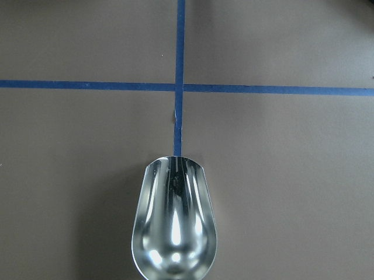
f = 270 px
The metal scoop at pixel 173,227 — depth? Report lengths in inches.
About 12.6in.
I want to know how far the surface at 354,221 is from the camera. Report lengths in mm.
350mm.
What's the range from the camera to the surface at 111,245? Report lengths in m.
The surface at 111,245 sits about 0.344m away.
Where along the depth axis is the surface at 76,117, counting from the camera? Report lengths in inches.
Roughly 13.6in from the viewpoint.
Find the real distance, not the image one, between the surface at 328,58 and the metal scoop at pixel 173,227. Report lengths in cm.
It comes to 29.4cm.
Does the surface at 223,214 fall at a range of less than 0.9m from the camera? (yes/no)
yes
